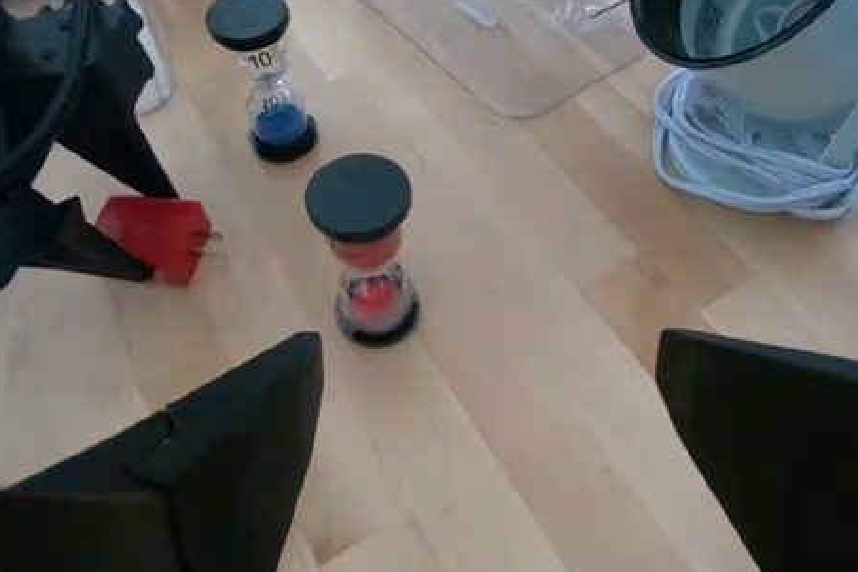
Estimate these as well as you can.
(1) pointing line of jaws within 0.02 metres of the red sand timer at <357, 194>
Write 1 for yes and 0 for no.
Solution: 0
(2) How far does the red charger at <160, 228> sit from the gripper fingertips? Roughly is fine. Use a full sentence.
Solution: Measured from the fingertips, the red charger at <160, 228> is 0.29 metres away.
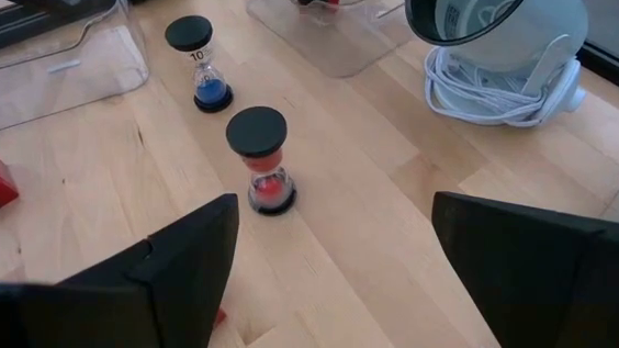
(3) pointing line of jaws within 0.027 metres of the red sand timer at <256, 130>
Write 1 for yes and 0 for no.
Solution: 0
